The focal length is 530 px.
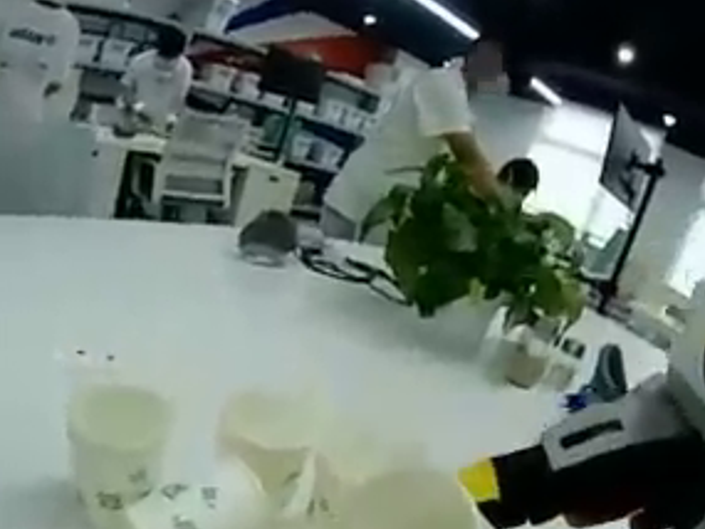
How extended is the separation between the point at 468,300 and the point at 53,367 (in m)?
0.644

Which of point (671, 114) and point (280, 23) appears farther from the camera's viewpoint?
point (280, 23)

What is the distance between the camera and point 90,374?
0.474m

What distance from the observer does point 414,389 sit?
685 millimetres

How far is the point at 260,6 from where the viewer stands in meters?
5.590

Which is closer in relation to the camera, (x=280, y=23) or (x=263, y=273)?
(x=263, y=273)

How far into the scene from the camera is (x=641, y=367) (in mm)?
1317

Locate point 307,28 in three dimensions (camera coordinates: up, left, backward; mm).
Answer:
(2912, 579, -5913)

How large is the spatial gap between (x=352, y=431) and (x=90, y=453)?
187mm

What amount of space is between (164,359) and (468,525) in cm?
48.6

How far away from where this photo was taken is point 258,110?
5.560m

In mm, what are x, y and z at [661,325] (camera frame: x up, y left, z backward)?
(-351, -2285, -3387)

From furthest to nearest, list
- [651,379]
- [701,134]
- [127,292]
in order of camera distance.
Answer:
[701,134]
[127,292]
[651,379]

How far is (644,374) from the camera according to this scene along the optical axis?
125.1 cm

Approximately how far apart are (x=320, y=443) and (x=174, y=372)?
0.261 metres

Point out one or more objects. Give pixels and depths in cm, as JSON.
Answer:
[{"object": "potted plant", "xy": [481, 245], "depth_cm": 79.6}]

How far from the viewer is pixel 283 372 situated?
24.27 inches

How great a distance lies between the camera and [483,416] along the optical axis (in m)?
0.663
